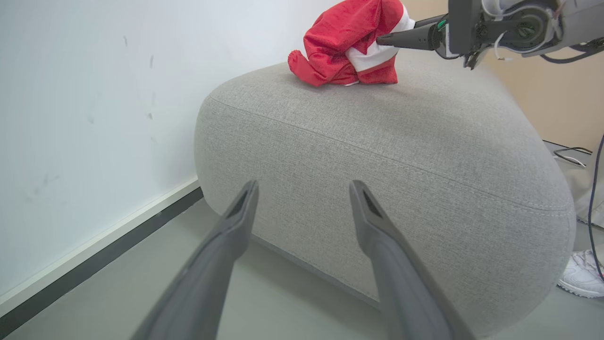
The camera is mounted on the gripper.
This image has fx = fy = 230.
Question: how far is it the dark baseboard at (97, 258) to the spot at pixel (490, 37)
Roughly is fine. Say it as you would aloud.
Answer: Sixty-nine centimetres.

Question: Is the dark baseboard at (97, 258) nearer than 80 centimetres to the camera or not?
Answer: Yes.

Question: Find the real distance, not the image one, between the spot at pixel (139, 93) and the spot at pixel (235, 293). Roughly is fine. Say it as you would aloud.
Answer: Forty-one centimetres.

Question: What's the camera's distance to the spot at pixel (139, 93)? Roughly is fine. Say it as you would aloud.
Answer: Forty centimetres.

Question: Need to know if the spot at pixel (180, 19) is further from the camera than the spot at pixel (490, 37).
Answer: Yes.

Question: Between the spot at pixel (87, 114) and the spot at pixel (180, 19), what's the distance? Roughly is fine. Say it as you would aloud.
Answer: Twenty-four centimetres.

